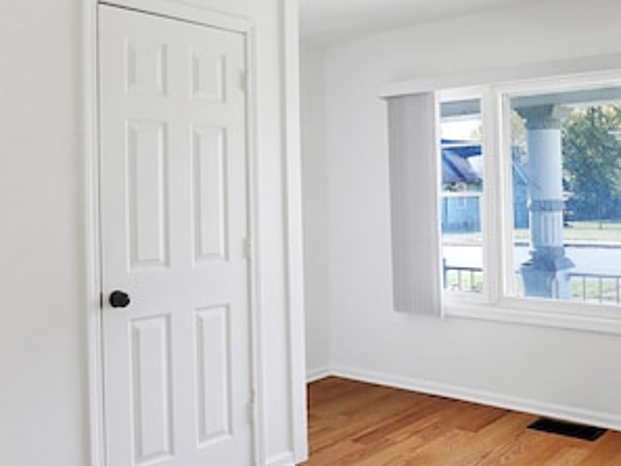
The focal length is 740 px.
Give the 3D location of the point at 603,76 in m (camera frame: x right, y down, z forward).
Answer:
(1.60, -0.86, 3.82)

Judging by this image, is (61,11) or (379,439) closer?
(61,11)

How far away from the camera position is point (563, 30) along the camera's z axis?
3.94m

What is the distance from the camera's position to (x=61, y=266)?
283 cm

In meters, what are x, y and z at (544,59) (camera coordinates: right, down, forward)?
(1.34, -0.99, 4.03)

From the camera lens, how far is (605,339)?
389 centimetres

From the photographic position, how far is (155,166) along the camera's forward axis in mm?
3093

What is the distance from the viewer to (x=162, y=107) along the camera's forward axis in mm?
3107

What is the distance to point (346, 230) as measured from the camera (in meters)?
5.22

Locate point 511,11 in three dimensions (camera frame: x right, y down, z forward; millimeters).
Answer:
(1182, -1305, 4168)

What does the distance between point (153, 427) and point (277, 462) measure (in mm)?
714

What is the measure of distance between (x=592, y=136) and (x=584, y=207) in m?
0.40

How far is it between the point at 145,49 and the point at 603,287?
8.81ft

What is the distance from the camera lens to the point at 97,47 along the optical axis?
9.50ft

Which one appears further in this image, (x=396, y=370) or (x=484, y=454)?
(x=396, y=370)

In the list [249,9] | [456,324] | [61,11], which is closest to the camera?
[61,11]

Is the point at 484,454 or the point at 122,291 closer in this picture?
the point at 122,291

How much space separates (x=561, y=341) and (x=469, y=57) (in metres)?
1.79

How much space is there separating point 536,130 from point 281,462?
2324 mm

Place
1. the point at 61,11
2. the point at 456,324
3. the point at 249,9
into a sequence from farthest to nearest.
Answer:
the point at 456,324 > the point at 249,9 > the point at 61,11

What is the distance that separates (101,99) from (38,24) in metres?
0.34

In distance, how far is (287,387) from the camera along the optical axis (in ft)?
11.8

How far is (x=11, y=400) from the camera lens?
2.73m
